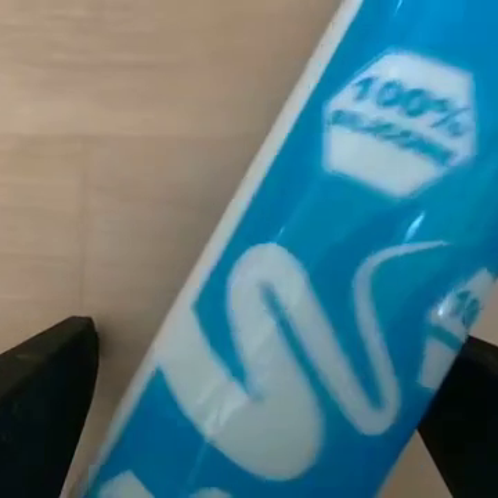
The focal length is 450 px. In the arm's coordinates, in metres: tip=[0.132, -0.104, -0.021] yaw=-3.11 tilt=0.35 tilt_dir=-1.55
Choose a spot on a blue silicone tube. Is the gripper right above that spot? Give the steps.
Blue silicone tube: at (329, 305)
Going straight down, the gripper lands at: (245, 328)
Error right in the picture ≈ 0.009 m
Error up in the picture ≈ 0.011 m
Picture right, in the arm's axes = (cos(yaw), sin(yaw)) = (cos(-3.11), sin(-3.11)) = (-1.000, -0.032)
Picture up, in the arm's axes = (-sin(yaw), cos(yaw)) = (0.032, -1.000)
Move = error right · picture right + error up · picture up = 0.009 · (-1.000, -0.032) + 0.011 · (0.032, -1.000) = (-0.009, -0.011) m
Target = tip + move = (0.132, -0.104) + (-0.009, -0.011) = (0.123, -0.115) m
Length of the move = √((-0.009)² + (-0.011)²) = 0.014 m
Lined up (within 0.02 m)? 0.014 < 0.02, so yes
